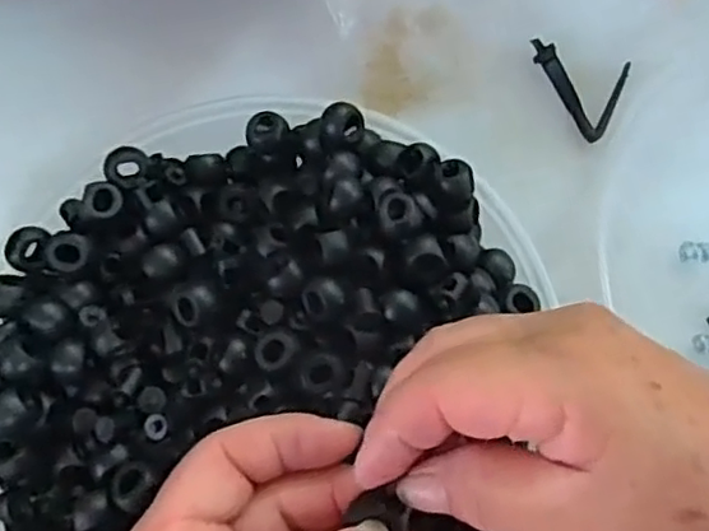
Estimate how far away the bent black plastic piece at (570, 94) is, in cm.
37.2
